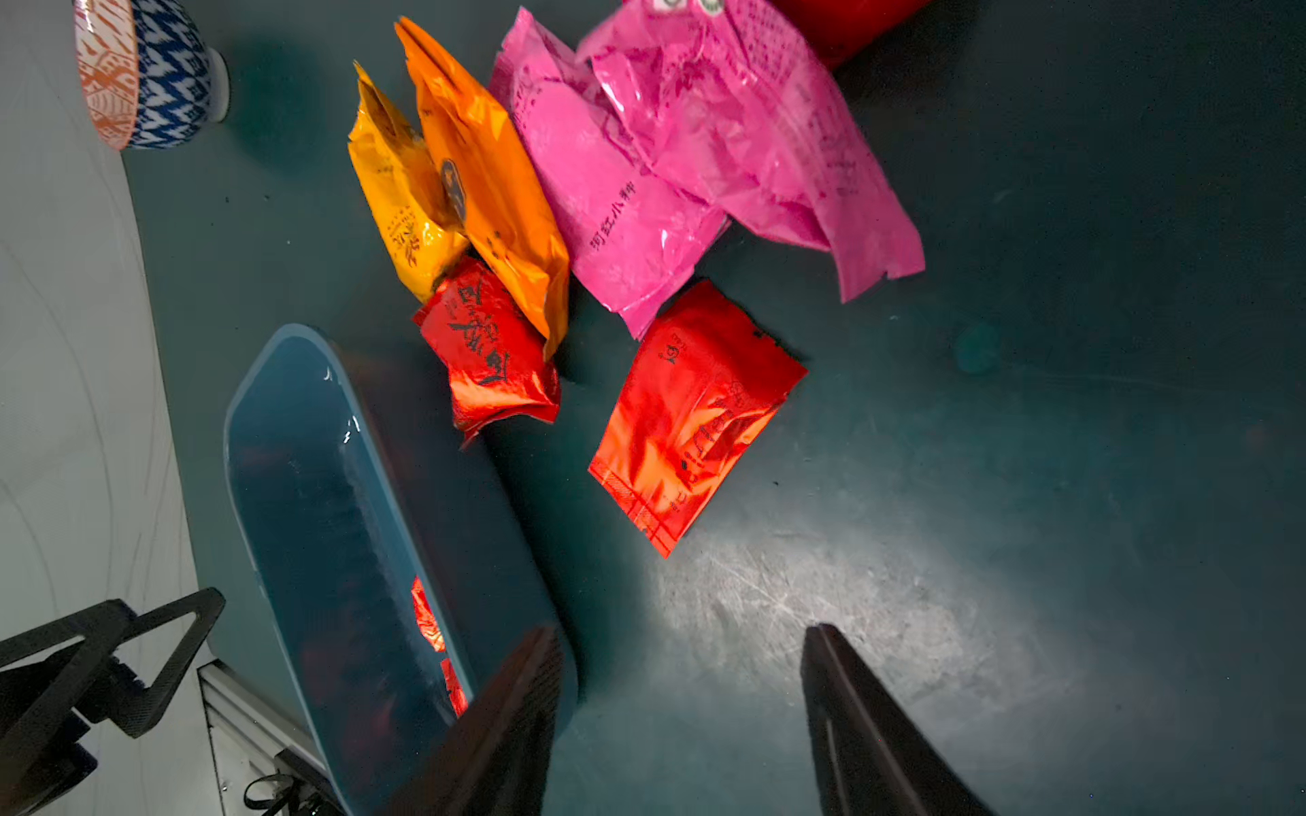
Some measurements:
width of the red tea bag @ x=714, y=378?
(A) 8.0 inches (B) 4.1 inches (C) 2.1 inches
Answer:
C
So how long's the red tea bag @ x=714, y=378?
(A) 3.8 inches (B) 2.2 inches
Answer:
A
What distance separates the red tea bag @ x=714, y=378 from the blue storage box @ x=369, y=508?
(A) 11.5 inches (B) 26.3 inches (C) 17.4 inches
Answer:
A
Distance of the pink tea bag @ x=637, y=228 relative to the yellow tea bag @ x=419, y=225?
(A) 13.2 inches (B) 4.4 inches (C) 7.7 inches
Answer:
B
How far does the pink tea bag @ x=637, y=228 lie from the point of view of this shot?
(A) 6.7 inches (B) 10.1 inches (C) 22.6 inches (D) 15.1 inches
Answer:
A
